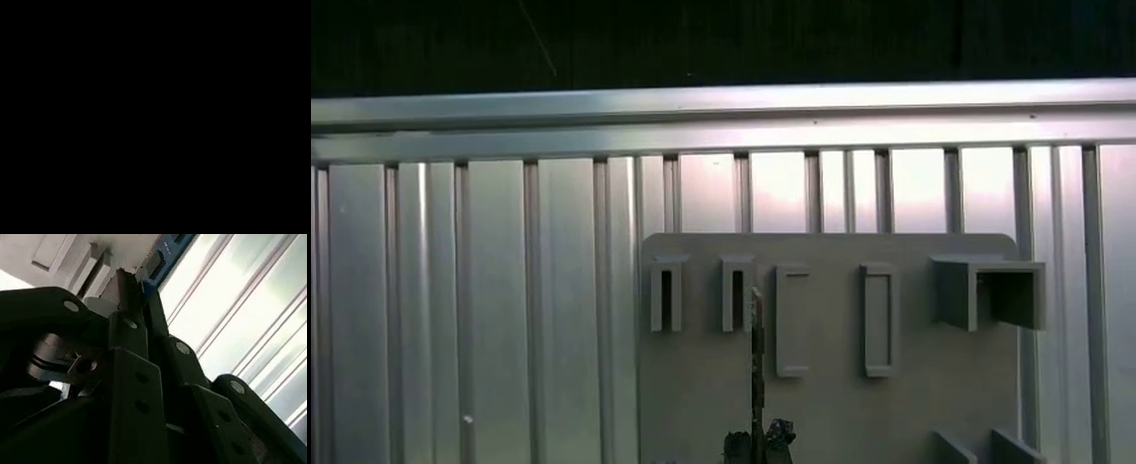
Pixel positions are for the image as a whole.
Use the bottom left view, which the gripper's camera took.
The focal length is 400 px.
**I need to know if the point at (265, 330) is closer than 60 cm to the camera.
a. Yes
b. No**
a

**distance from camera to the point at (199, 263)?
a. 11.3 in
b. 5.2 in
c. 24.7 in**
a

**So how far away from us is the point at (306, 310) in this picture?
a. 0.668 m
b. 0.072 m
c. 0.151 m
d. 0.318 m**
d

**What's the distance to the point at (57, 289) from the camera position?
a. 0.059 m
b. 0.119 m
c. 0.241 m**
b

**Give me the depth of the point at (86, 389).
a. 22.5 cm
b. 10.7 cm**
b

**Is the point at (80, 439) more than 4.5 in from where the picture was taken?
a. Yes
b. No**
b

